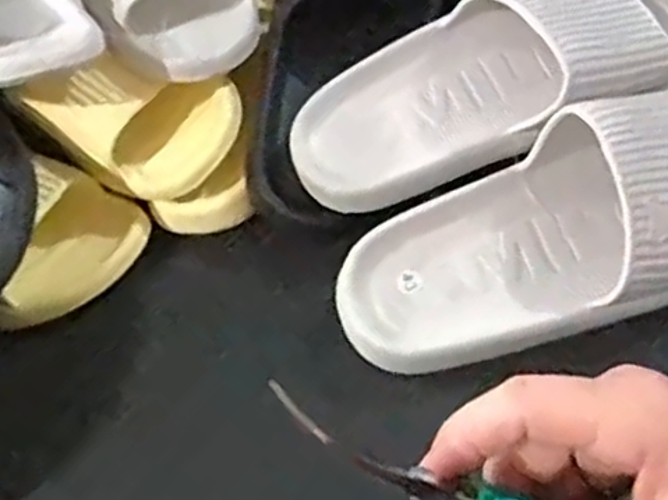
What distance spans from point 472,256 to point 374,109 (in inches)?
4.44

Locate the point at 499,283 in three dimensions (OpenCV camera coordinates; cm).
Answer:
(9.1, 1.8, 45.8)

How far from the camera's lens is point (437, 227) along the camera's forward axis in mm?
474

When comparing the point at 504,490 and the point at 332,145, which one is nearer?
the point at 504,490

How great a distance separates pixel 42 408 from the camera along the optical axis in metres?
0.488

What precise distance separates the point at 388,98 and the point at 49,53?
0.195 metres

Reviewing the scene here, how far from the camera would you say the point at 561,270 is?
0.454 m

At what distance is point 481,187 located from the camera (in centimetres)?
47.3

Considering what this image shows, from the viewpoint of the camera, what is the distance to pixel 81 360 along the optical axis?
509 millimetres

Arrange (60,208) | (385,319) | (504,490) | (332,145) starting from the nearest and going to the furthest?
(504,490)
(385,319)
(332,145)
(60,208)

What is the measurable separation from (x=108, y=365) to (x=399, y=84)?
235 millimetres

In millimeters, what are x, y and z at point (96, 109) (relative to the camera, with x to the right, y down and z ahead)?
(-140, -86, 521)

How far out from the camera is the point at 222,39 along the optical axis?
1.822 ft

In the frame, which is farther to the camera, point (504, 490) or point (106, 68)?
point (106, 68)

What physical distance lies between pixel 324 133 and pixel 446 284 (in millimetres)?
121

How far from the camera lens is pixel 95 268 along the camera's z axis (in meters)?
0.525

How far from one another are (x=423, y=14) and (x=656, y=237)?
22.7 cm

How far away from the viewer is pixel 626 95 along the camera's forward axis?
1.459 ft

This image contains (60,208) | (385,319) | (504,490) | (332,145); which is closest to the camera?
(504,490)

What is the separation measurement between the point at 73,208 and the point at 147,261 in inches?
2.52

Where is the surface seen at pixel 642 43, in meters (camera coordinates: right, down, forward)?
(0.179, -0.119, 0.461)

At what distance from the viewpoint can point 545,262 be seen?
45.7cm

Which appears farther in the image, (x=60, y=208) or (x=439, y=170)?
(x=60, y=208)
